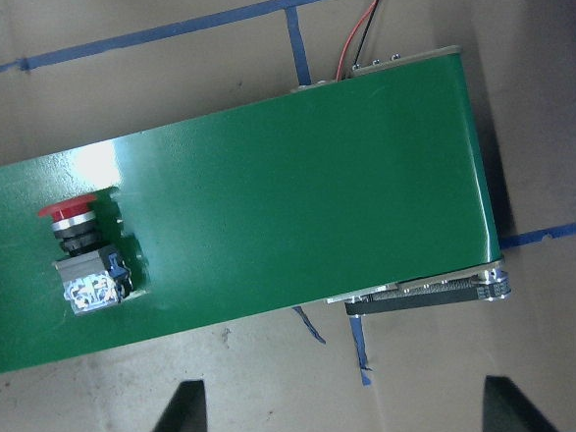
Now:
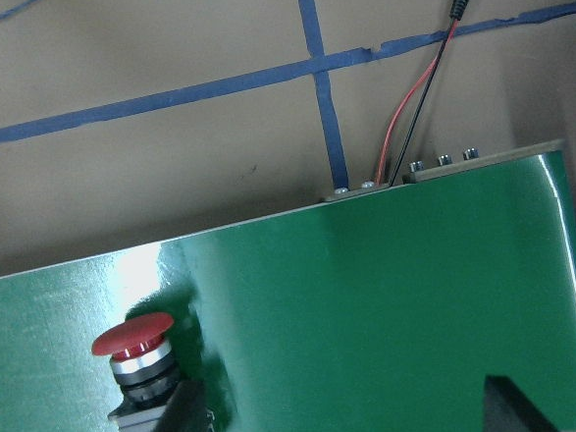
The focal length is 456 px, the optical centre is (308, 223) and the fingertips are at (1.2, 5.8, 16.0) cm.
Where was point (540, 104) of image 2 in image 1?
[458, 30]
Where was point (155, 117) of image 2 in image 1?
[161, 44]
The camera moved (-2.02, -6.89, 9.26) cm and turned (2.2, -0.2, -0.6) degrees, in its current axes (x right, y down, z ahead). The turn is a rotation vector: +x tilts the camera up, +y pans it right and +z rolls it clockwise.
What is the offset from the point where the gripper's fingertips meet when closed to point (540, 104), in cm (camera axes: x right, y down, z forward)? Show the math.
Same point in image 1: (458, 30)
Lens distortion: small
With the camera's turn undone = (458, 30) rotated by (-2.2, 0.2, 0.6) degrees = (459, 52)
Parallax in x = 459 − 540 = -81 px
Pixels from centre = 459 − 308 = 151 px
Depth = (focal length × move right − pixels from centre × move ahead) ÷ parallax = (456 × (-2.02) − 151 × 9.26) ÷ (-81) = (-921.12 − 1398.26) ÷ (-81) = -2319.38 ÷ (-81) = 28.6 cm
Right of the camera = (x − centre x) × depth ÷ focal length = (540 − 308) × 28.6 ÷ 456 = 14.6 cm
Down from the camera = (y − centre y) × depth ÷ focal length = (104 − 223) × 28.6 ÷ 456 = -7.5 cm
From the fingertips = (right, down, depth) − fingertips = (14.6, -7.5, 28.6) − (1.2, 5.8, 16.0) = (13.4, -13.3, 12.6) cm
Between the fingers? no
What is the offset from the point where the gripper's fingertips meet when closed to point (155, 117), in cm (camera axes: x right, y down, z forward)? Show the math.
Same point in image 1: (161, 44)
Lens distortion: small
With the camera's turn undone = (161, 44) rotated by (-2.2, 0.2, 0.6) degrees = (167, 63)
Parallax in y = 63 − 117 = -54 px
Pixels from centre = 63 − 223 = -160 px
Depth = (focal length × move down − pixels from centre × move ahead) ÷ parallax = (456 × (-6.89) − (-160) × 9.26) ÷ (-54) = (-3141.84 − (-1481.6)) ÷ (-54) = -1660.24 ÷ (-54) = 30.7 cm
Right of the camera = (x − centre x) × depth ÷ focal length = (155 − 308) × 30.7 ÷ 456 = -10.3 cm
Down from the camera = (y − centre y) × depth ÷ focal length = (117 − 223) × 30.7 ÷ 456 = -7.1 cm
From the fingertips = (right, down, depth) − fingertips = (-10.3, -7.1, 30.7) − (1.2, 5.8, 16.0) = (-11.5, -12.9, 14.7) cm
Between the fingers? no
